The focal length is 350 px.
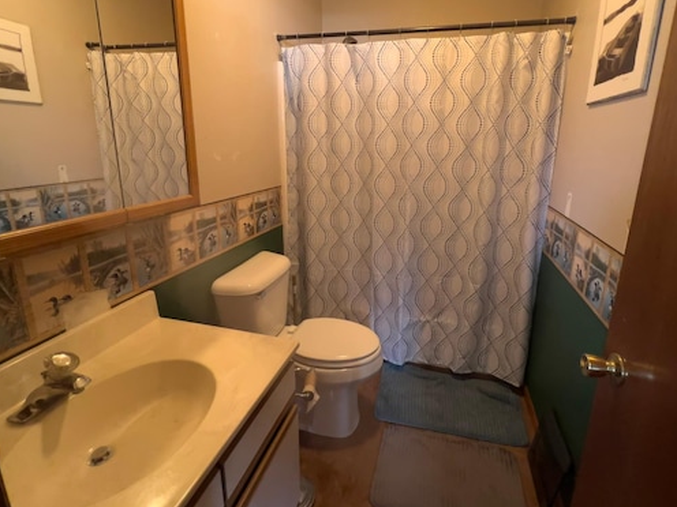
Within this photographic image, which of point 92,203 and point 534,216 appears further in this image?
point 534,216

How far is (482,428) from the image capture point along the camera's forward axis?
1707 mm

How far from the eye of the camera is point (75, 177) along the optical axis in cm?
89

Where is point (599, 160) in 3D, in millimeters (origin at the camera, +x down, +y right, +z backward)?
(-305, 845, -1059)

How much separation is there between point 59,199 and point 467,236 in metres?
1.59

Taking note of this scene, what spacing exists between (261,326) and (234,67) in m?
1.06

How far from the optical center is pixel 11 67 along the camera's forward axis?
0.74 m

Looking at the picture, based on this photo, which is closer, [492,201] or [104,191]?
[104,191]

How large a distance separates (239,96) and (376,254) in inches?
40.4

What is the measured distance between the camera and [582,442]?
3.78 feet

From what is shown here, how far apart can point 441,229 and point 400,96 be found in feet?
2.28

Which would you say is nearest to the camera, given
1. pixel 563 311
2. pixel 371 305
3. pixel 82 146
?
pixel 82 146

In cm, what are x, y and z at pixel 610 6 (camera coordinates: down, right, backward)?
(-78, 86, -99)

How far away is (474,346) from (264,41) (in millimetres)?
1903

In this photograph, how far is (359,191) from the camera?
185cm

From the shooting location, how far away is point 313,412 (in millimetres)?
1676

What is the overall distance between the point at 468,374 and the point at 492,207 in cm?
99

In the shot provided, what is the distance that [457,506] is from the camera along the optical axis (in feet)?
4.54

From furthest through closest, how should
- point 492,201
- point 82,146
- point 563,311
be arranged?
1. point 492,201
2. point 563,311
3. point 82,146

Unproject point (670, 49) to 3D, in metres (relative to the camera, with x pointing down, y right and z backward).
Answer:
(-0.34, 0.56, -0.53)

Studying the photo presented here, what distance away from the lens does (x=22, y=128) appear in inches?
30.5

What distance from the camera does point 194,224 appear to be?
1.30 meters
